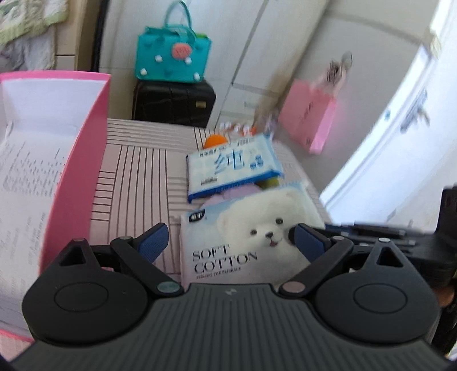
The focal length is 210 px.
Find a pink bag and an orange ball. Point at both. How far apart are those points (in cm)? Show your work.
Pink bag: pixel (307, 114), depth ≈ 92.8 cm
Orange ball: pixel (214, 139), depth ≈ 33.3 cm
Offset in the image plane ≈ 45.1 cm
Depth offset = 92.8 − 33.3 = 59.5 cm
Total distance = √(offset in the image plane² + depth offset²) = √(45.1² + 59.5²) = 74.7 cm
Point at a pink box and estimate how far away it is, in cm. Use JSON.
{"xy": [53, 114], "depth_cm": 22.0}
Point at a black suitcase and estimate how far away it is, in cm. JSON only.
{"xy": [178, 103], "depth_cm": 83.4}
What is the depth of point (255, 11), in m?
0.799
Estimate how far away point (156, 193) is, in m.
0.260
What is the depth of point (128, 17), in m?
0.651
